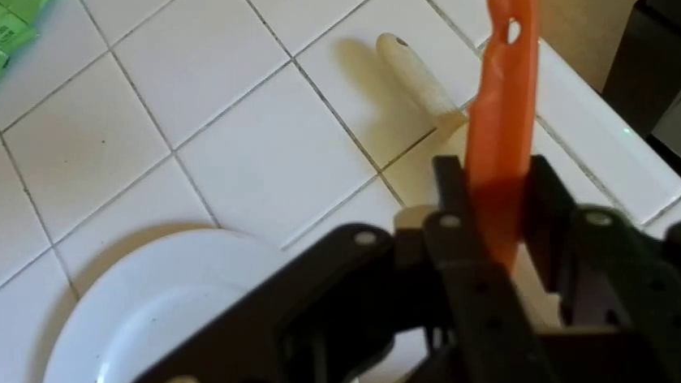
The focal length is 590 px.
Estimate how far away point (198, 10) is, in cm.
47.5
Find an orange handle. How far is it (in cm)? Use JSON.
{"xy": [505, 103], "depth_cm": 15.8}
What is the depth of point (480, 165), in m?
0.159
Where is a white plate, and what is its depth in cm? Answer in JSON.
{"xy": [183, 276], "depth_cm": 39.3}
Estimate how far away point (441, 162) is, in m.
0.162
